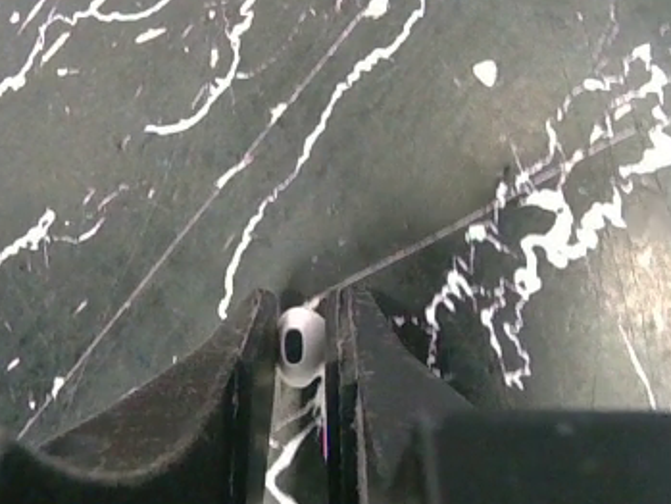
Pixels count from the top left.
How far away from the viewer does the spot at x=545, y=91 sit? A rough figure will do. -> Estimated at 15 centimeters.
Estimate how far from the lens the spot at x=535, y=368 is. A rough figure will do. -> Roughly 15 centimeters.
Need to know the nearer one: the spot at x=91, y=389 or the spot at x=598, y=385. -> The spot at x=598, y=385 is closer.
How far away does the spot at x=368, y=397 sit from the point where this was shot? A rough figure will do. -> Maybe 9 centimeters.
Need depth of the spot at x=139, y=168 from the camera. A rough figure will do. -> It's about 17 centimeters away.
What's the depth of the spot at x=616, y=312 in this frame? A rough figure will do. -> About 15 centimeters from the camera.
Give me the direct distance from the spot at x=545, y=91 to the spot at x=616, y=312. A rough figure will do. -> ~5 centimeters
